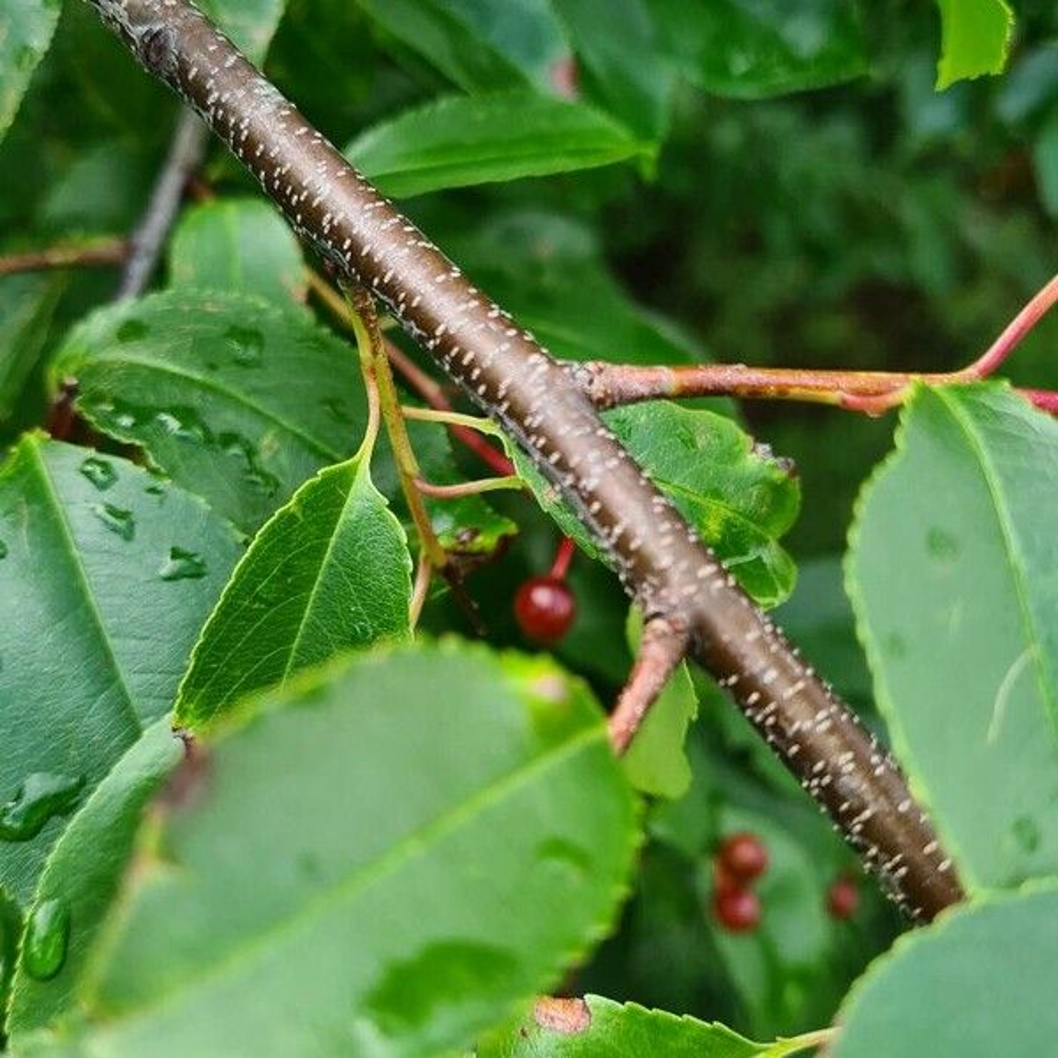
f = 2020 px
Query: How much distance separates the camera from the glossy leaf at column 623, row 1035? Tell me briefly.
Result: 20.9 cm from the camera.
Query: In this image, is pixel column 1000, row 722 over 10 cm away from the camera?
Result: yes
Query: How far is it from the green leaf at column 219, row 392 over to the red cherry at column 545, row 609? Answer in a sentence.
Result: It comes to 6.5 cm.
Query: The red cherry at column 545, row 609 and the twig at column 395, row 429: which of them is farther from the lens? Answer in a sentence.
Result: I think the red cherry.
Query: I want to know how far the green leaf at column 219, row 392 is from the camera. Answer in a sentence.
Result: I'd say 24.6 cm.
